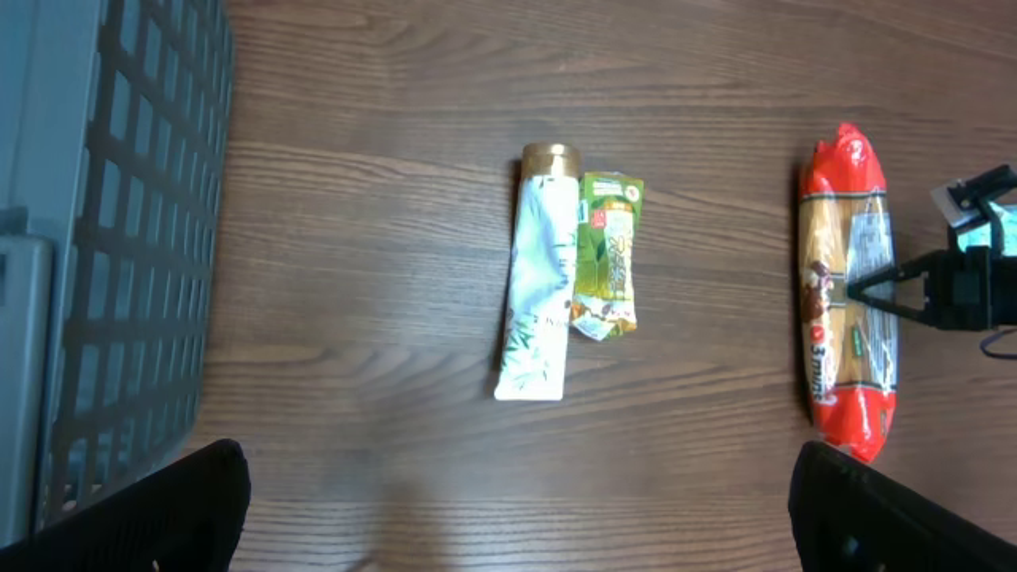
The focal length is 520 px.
In the real world, how wide is the green packet @ 609,191, in centimetres? Use a full sentence.
=> The breadth of the green packet @ 609,191 is about 4 cm.
Give me the depth of the green packet @ 609,191. Give it in centimetres. Use a full sentence.
=> The depth of the green packet @ 609,191 is 43 cm.
What is the real-world size of the green packet @ 609,191 at its longest, in centimetres? Use a full sentence.
=> Physically, the green packet @ 609,191 is about 14 cm in length.
